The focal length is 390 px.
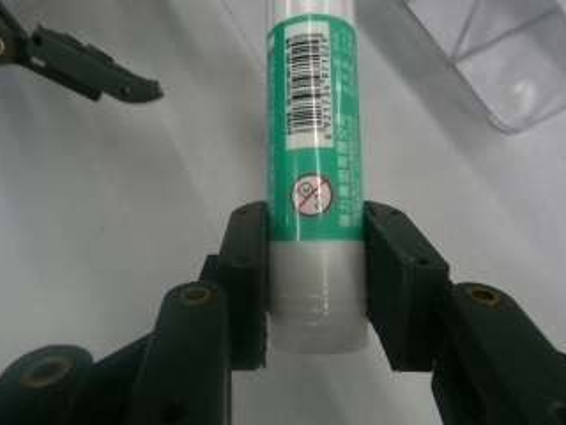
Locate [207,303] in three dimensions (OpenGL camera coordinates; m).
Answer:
(-0.013, -0.016, -0.068)

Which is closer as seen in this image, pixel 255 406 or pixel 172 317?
pixel 172 317

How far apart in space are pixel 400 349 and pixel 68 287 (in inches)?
6.22

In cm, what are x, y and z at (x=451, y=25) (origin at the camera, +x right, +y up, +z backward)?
(8.0, 8.9, -18.2)

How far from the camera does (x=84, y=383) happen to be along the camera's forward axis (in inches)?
2.14

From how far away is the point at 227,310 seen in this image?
67 mm

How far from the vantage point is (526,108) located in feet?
0.55

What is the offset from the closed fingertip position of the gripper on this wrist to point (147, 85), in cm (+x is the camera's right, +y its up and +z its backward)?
(-5.3, 4.9, -1.6)

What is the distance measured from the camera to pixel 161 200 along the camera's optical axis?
0.592 ft

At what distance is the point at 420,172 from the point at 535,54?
0.251 ft

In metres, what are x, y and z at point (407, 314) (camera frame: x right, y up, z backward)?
(0.024, -0.019, -0.073)

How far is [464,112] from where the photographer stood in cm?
17.1

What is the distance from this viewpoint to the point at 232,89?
0.19m

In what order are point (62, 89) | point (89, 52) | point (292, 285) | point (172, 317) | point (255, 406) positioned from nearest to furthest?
point (172, 317) < point (292, 285) < point (89, 52) < point (255, 406) < point (62, 89)

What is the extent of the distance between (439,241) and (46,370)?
14.4cm

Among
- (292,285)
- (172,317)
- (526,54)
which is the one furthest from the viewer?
(526,54)

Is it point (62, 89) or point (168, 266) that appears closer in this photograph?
point (168, 266)

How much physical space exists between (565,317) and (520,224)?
3.8 cm

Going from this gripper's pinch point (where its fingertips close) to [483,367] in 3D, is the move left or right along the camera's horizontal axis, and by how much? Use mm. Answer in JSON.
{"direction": "right", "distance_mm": 21}

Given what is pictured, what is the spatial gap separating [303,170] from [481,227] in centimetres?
10.4

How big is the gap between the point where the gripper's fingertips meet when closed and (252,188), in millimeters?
70

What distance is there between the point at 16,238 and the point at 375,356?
0.576 feet

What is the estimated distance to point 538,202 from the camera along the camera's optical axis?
15.7 cm

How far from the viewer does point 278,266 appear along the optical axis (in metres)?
0.09

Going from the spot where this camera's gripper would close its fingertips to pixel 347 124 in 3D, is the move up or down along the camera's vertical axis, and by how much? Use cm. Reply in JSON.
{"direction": "up", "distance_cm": 2.8}

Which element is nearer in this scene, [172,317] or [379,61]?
[172,317]

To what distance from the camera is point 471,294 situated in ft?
0.23
